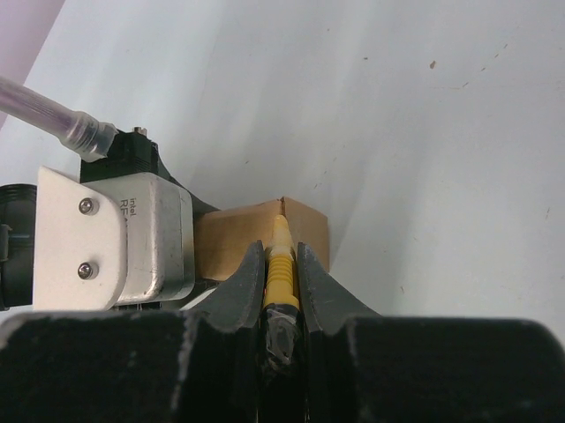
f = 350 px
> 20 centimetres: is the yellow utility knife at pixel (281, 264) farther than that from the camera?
No.
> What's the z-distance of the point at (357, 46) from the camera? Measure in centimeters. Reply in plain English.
Along the camera's viewing axis, the point at (357, 46) is 35.5 centimetres out.
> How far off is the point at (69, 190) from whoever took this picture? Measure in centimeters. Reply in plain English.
From the viewpoint of this photo, the point at (69, 190) is 16.5 centimetres away.
